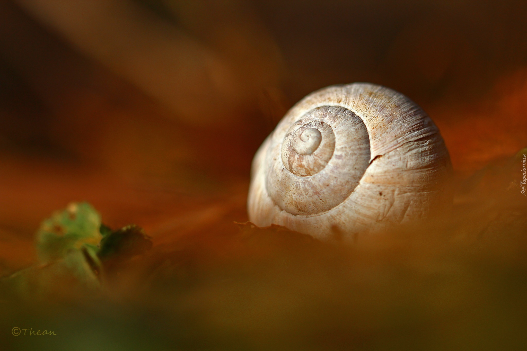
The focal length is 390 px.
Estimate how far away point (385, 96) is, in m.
0.073
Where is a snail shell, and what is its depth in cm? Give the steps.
Position in the image: (349, 163)
Edges: (251, 184), (444, 144)
Size in pixels = sqrt((444 - 251)^2 + (184 - 144)^2) = 197 px
Real size ≈ 3.5 cm
Distance from the camera = focal length * real size / size in pixels = 390 * 3.5 / 197 = 6.9 cm
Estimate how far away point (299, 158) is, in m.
0.070
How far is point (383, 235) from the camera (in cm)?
6.5
